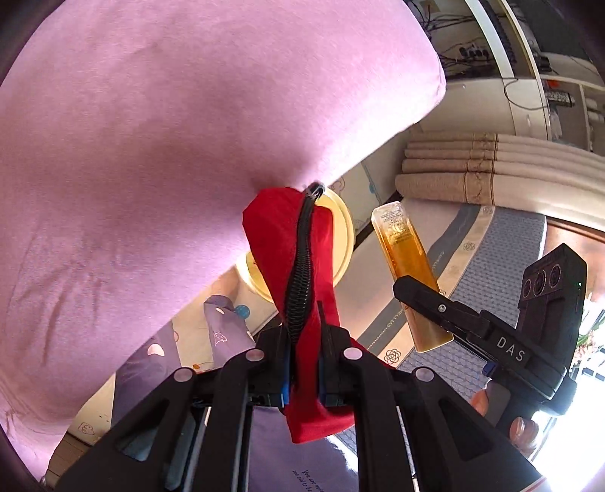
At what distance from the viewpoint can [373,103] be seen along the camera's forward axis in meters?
0.212

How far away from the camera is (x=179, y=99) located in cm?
12.5

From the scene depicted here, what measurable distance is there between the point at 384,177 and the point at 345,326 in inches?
26.67

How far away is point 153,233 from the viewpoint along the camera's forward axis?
0.468 feet

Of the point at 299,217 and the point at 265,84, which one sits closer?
the point at 299,217

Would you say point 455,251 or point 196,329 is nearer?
point 455,251

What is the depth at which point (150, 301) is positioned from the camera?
16.2cm

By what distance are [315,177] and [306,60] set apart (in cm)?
11.6

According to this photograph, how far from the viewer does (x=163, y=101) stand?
12.0 centimetres

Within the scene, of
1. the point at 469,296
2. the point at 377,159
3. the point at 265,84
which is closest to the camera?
the point at 265,84

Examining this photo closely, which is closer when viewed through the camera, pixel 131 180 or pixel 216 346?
pixel 131 180

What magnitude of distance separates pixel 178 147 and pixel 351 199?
31.76 inches

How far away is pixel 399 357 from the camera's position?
1.441 feet

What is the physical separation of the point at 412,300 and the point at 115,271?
208 mm

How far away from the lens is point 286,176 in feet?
0.651

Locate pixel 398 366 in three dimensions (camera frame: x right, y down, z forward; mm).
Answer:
(209, 259, 424)

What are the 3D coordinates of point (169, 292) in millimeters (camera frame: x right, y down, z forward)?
(-115, 39, 175)

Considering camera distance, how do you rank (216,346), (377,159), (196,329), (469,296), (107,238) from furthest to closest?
(377,159) → (196,329) → (216,346) → (469,296) → (107,238)

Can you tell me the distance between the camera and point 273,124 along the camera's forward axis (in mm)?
165

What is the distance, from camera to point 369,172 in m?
0.902

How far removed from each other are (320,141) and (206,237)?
0.132m

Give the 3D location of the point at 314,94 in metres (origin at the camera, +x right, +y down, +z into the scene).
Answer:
(0.011, -0.132, 0.172)

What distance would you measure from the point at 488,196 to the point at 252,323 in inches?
36.55
